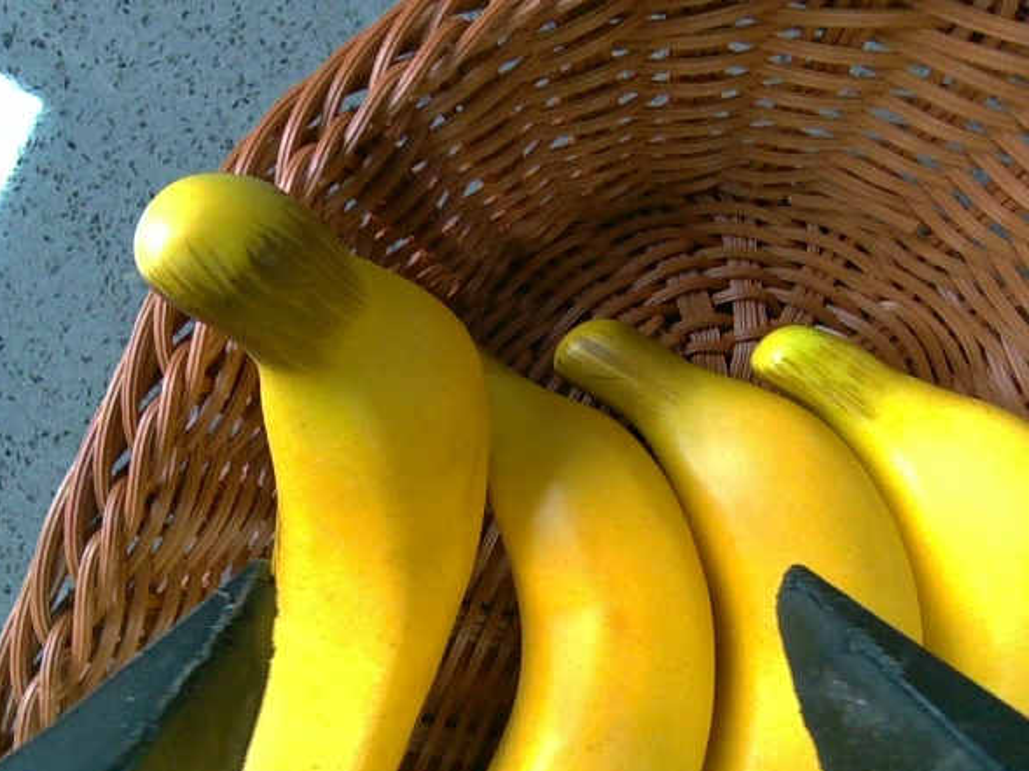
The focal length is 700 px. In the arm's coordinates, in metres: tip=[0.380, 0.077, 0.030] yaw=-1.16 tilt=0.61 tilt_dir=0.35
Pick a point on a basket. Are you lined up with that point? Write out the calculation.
Basket: pixel (708, 173)
Where the gripper would land, going straight down: (500, 558)
Error right in the picture ~ 0.047 m
Error up in the picture ~ 0.086 m
Picture right, in the arm's axes = (cos(yaw), sin(yaw)) = (cos(-1.16), sin(-1.16)) = (0.399, -0.917)
Picture up, in the arm's axes = (-sin(yaw), cos(yaw)) = (0.917, 0.399)
Move = error right * picture right + error up * picture up = 0.047 * (0.399, -0.917) + 0.086 * (0.917, 0.399) = (0.098, -0.009) m
New position = tip + move = (0.380, 0.077) + (0.098, -0.009) = (0.478, 0.068) m
Distance to move = sqrt(0.098**2 + (-0.009)**2) = 0.098 m
Lined up (within 0.02 m)? 0.098 >= 0.02, so no
